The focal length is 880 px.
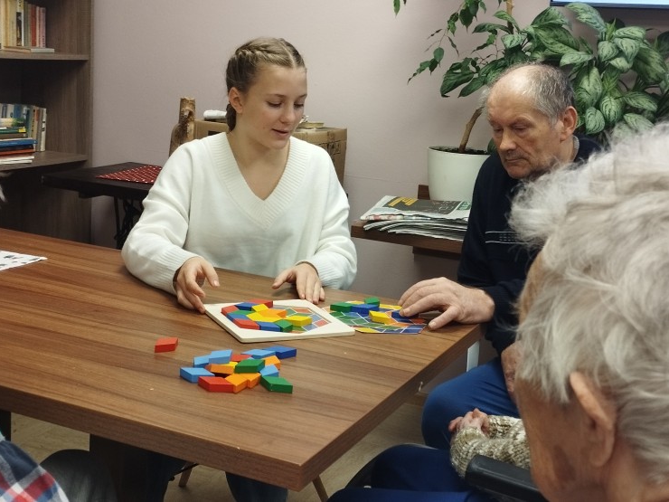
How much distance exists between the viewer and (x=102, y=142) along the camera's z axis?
4.19 m

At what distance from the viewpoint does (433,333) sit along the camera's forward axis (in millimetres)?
1749

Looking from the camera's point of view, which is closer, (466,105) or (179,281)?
(179,281)

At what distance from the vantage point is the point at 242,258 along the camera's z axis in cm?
231

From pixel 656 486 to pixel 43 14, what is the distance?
3.88 metres

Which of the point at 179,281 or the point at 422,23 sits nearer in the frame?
the point at 179,281

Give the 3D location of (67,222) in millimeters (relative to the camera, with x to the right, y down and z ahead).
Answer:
(-1277, -138, 4217)

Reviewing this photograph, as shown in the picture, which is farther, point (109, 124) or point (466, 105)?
point (109, 124)

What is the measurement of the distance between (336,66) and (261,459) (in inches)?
105

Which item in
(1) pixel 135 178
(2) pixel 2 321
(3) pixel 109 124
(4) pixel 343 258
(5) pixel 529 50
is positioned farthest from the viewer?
(3) pixel 109 124

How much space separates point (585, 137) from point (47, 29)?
264 cm

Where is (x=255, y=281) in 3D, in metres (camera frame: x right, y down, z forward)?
(-0.18, 0.07, 2.05)

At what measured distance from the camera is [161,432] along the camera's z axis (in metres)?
1.21

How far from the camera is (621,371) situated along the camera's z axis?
69 centimetres

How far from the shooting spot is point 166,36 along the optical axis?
397 cm

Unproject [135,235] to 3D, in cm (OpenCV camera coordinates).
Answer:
(-47, -4, 206)

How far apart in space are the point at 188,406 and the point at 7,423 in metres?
0.99

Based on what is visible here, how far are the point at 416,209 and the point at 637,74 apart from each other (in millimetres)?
861

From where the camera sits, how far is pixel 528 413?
836mm

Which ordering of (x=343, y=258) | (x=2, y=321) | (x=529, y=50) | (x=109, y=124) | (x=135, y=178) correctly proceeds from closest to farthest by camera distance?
1. (x=2, y=321)
2. (x=343, y=258)
3. (x=529, y=50)
4. (x=135, y=178)
5. (x=109, y=124)

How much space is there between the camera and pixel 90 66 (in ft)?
13.5

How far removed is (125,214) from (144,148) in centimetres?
34

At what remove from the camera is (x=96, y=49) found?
4.12 meters
